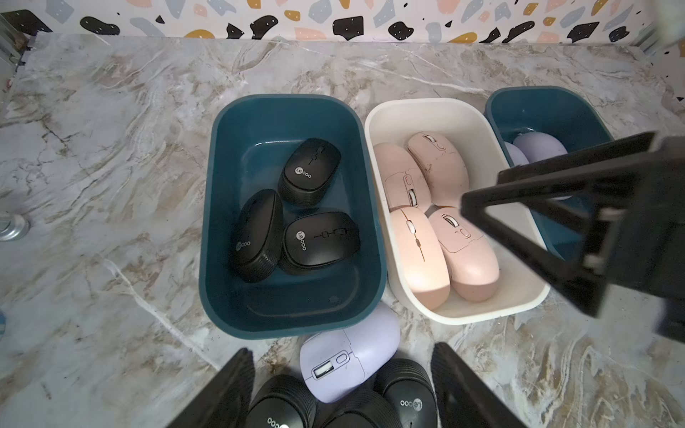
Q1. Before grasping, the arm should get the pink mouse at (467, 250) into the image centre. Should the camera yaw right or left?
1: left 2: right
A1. 2

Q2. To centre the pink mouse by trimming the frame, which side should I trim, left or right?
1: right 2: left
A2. 2

